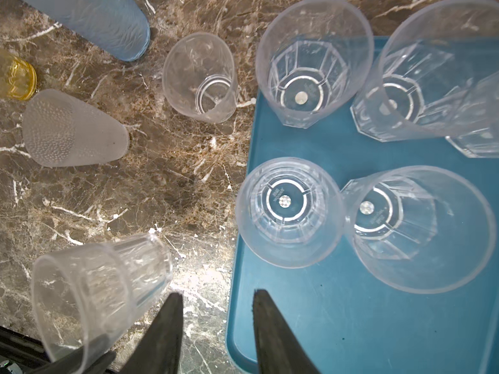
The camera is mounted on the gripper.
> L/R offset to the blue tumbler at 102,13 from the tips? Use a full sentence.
Measured sideways from the fingers, the position of the blue tumbler at 102,13 is 12 centimeters left.
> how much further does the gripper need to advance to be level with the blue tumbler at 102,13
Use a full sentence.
Projected onto the approach axis, the distance from the fingertips to the blue tumbler at 102,13 comes to 21 centimeters.
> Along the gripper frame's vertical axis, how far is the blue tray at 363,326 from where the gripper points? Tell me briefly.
Move the gripper 16 centimeters down.
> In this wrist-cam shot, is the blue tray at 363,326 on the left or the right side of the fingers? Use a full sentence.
To grasp the blue tray at 363,326, the jaws have to slide right.
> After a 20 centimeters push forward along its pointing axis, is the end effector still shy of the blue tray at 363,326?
no
